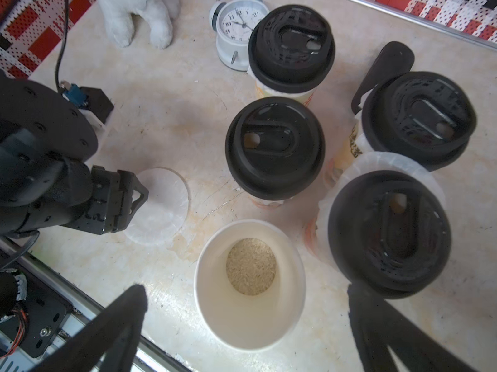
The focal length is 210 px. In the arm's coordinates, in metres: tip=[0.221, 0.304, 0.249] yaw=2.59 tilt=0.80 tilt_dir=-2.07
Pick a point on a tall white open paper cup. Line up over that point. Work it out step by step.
Tall white open paper cup: at (286, 308)
Going straight down, the gripper lands at: (253, 275)
Offset right in the image ~ 0.030 m
Offset up in the image ~ -0.020 m
Image right, in the arm's axes = (cos(yaw), sin(yaw)) = (cos(2.59), sin(2.59)) = (-0.852, 0.524)
Image up, in the arm's axes = (-sin(yaw), cos(yaw)) = (-0.524, -0.852)
Move = offset right * image right + offset up * image up = 0.030 * (-0.852, 0.524) + (-0.020) * (-0.524, -0.852) = (-0.015, 0.033) m
Goal = tip + move = (0.221, 0.304) + (-0.015, 0.033) = (0.206, 0.337) m
Length of the move = sqrt((-0.015)**2 + 0.033**2) = 0.036 m
Lined up before moving (within 0.02 m)? 0.036 >= 0.02, so no
